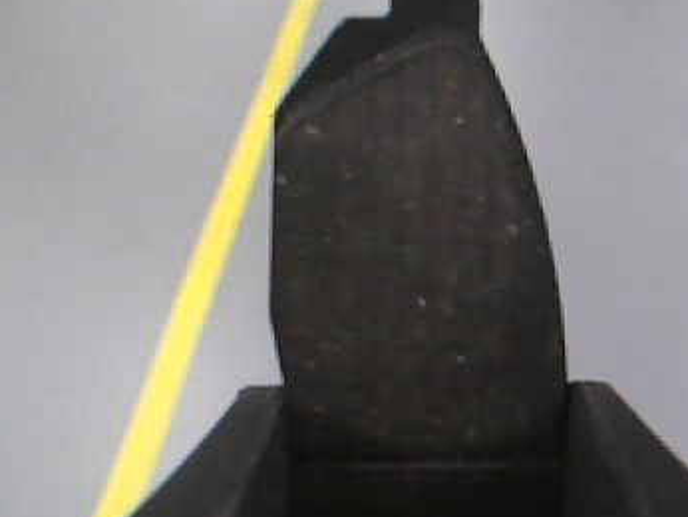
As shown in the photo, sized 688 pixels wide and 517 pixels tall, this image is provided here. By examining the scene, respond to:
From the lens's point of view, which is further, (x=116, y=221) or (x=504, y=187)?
(x=116, y=221)

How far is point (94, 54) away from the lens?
232.1cm

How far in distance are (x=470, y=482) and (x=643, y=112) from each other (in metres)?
1.978

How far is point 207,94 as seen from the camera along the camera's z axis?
7.033 feet

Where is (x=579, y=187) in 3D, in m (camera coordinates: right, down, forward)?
(0.441, -0.132, 1.809)

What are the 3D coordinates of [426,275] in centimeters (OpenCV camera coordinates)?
(1.0, 0.2, 11.7)

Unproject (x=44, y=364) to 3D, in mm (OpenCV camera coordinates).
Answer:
(-459, 163, 1576)

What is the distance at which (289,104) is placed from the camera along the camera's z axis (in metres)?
0.118

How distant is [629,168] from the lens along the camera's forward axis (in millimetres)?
1843

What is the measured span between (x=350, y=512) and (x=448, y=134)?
48mm

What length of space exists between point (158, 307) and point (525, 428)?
156.9cm

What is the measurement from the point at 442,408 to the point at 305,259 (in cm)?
2.5

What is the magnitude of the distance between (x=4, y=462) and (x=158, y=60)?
3.653 feet

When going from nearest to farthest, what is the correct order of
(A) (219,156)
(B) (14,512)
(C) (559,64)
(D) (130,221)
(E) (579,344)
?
(B) (14,512) < (E) (579,344) < (D) (130,221) < (A) (219,156) < (C) (559,64)

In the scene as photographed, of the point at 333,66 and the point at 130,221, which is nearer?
the point at 333,66

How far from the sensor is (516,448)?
0.120 metres

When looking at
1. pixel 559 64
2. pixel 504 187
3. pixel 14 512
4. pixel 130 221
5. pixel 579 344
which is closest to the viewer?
pixel 504 187

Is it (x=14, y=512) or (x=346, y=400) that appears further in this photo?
(x=14, y=512)

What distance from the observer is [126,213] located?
1.848 m

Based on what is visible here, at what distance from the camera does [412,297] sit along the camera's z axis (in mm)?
118

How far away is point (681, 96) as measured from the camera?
201.0cm

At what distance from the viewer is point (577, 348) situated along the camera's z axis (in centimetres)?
150.5

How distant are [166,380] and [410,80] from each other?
145.4 cm
